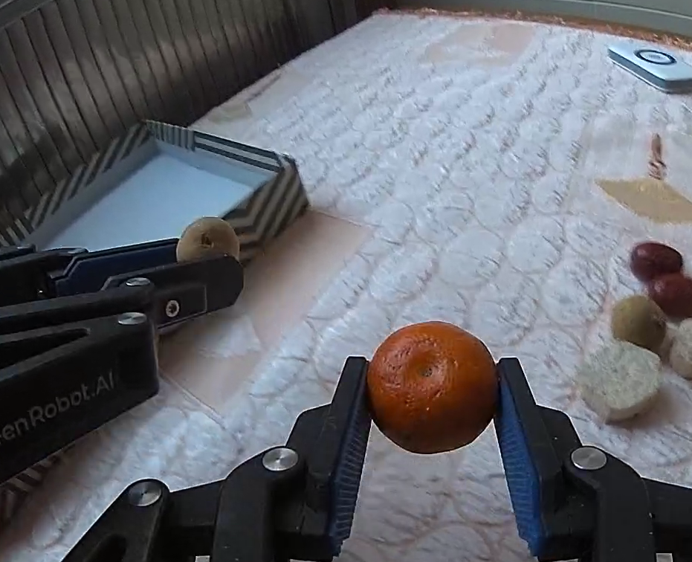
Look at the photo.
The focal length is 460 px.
| the point at (166, 154) depth value | 39.3 cm |
| camera-to-point at (477, 116) distance | 32.4 cm |
| the point at (562, 236) z distance from camera | 22.2 cm |
| farther object (the point at (366, 473) | the point at (522, 73)) | The point at (522, 73) |
| lens-to-point at (600, 273) distance | 19.9 cm |
| measured depth of the point at (235, 479) | 7.6 cm |
| distance from the point at (600, 273) to the point at (522, 73) | 25.7 cm |
| the point at (235, 479) → the point at (166, 154) length | 38.1 cm |
